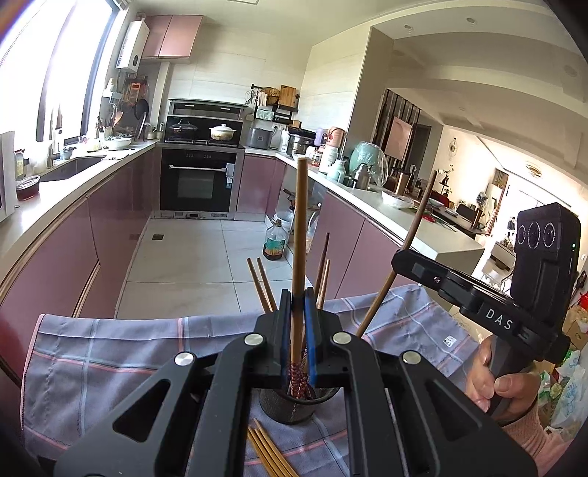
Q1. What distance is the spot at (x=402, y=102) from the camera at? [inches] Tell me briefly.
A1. The camera sees the spot at (x=402, y=102) at a depth of 116.5 in.

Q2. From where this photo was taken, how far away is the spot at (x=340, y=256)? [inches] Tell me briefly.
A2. Relative to the camera, the spot at (x=340, y=256) sits at a depth of 48.2 in.

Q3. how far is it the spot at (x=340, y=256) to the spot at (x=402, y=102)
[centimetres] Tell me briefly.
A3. The distance of the spot at (x=340, y=256) from the spot at (x=402, y=102) is about 328.5 cm.

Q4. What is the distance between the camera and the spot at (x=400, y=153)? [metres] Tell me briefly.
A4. Measured from the camera, the spot at (x=400, y=153) is 3.393 m away.

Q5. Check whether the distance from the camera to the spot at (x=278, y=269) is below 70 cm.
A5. No

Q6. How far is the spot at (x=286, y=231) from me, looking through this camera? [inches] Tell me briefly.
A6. Looking through the camera, the spot at (x=286, y=231) is about 76.2 in away.

